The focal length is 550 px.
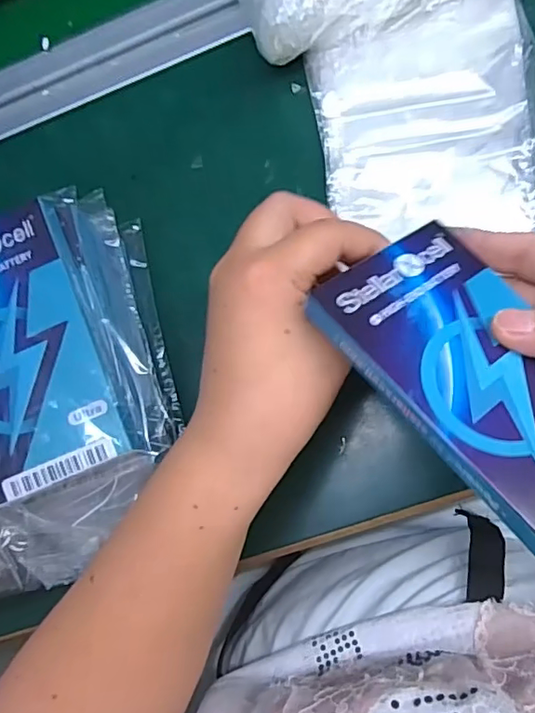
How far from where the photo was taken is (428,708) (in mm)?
195

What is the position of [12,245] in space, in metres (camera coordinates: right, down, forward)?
(-0.121, -0.050, 0.298)

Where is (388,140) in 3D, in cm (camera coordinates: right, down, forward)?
(6.9, -11.6, 32.0)

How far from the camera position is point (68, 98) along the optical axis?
398 mm

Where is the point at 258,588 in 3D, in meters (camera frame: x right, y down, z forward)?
(-0.007, 0.182, 0.412)

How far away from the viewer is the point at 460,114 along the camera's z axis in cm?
31.1

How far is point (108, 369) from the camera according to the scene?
28.3cm

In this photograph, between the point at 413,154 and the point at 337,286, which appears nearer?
the point at 337,286

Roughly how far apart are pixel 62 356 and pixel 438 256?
7.15 inches

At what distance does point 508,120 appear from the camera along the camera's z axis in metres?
0.304

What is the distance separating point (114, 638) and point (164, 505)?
6.2 cm

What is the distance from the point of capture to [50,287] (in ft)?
0.949

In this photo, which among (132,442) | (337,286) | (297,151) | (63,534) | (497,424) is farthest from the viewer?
(297,151)

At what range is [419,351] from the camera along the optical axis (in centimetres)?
21.1

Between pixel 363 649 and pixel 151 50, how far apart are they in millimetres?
388

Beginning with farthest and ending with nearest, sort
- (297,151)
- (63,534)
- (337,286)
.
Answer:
(297,151), (63,534), (337,286)

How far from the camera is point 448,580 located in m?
0.323

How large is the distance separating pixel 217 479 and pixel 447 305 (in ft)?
0.391

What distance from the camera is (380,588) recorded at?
0.334m

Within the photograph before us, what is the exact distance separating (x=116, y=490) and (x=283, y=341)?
0.127 meters

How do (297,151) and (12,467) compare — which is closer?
(12,467)

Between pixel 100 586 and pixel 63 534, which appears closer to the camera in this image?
pixel 100 586

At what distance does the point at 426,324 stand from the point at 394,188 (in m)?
0.129
